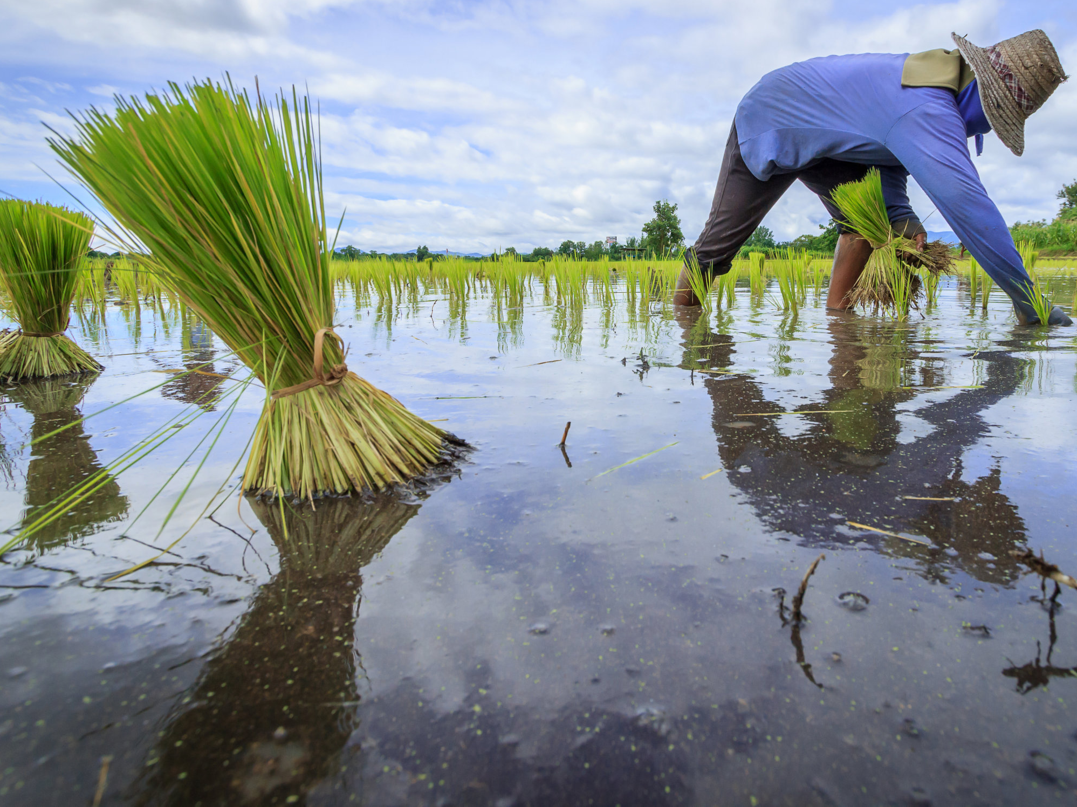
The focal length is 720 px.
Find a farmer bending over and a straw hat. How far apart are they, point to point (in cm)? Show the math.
Farmer bending over: at (886, 138), depth: about 172.8 cm
Straw hat: at (1013, 80), depth: about 158.6 cm
Gap in the image plane: about 24.8 cm
Depth gap = 172.8 - 158.6 = 14.2 cm
Total distance = sqrt(gap in the image plane^2 + depth gap^2) = sqrt(24.8^2 + 14.2^2) = 28.6 cm
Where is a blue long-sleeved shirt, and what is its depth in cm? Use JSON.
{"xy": [882, 137], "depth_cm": 174.0}
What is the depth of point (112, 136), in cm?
72.9
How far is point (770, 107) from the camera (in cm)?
198.2
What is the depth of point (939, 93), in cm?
166.7
